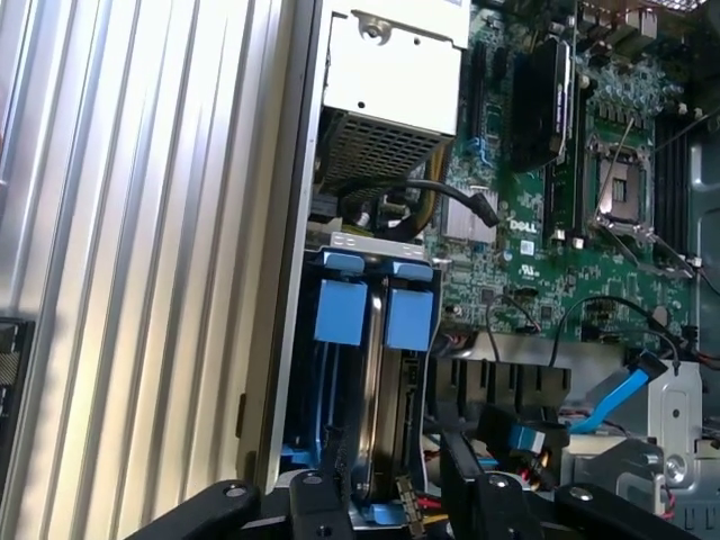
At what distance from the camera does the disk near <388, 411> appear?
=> 19.8 cm
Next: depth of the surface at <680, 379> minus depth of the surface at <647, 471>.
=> 8.1 cm
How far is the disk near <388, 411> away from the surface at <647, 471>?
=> 14.9 cm
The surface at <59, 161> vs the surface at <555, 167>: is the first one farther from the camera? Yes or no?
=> no
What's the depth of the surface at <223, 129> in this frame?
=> 34.4 cm
